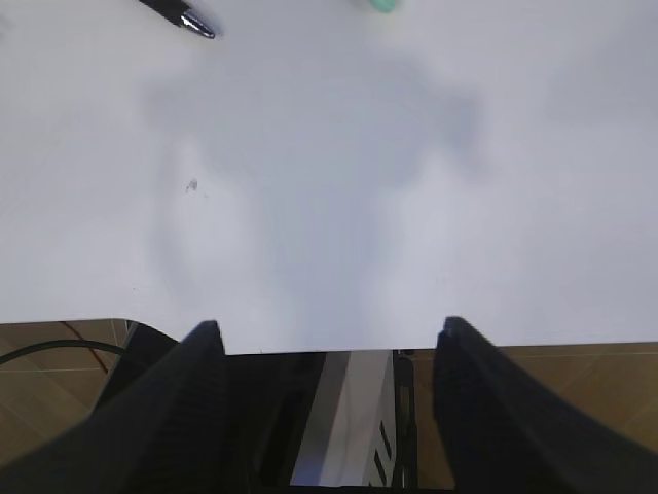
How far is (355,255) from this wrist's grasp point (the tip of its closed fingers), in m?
0.142

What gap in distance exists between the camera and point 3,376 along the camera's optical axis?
1294 millimetres

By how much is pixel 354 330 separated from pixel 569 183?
0.130 m

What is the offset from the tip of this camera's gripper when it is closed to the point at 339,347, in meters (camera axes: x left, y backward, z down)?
(-0.006, -0.153, 0.040)

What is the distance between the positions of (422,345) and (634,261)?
11.0 centimetres

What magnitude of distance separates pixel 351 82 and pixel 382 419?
0.725 metres

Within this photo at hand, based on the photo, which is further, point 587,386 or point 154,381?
point 587,386

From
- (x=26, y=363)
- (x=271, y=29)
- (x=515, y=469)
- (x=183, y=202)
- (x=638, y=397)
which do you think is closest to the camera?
(x=515, y=469)

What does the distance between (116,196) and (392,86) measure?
0.518 ft

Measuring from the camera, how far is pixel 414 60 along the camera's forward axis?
0.238 metres

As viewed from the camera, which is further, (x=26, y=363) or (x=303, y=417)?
(x=26, y=363)

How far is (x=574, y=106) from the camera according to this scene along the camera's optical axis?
0.233 meters

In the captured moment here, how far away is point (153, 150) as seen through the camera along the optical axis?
26.7 cm

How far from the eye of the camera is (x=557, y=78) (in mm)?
231

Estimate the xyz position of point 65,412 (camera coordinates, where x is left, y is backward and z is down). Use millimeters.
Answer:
(681, -1303, 472)

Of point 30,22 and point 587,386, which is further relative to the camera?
point 587,386

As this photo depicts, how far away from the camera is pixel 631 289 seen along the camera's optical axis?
0.807ft

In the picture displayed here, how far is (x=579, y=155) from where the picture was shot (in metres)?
0.237

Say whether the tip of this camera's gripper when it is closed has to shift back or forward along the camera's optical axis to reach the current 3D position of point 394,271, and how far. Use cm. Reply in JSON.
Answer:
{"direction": "forward", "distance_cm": 14.0}

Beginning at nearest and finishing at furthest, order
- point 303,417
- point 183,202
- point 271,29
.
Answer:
point 271,29 → point 183,202 → point 303,417

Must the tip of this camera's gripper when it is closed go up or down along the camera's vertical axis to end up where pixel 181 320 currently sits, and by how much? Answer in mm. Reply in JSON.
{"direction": "down", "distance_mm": 27}

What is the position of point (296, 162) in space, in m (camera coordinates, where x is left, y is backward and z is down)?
(0.018, -0.257, -0.033)

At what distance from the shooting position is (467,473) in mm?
98

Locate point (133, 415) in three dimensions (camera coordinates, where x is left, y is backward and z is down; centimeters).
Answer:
(3.1, -7.9, 2.9)

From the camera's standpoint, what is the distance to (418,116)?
0.799 ft

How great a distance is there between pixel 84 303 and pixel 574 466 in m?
0.286

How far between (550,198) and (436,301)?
0.075m
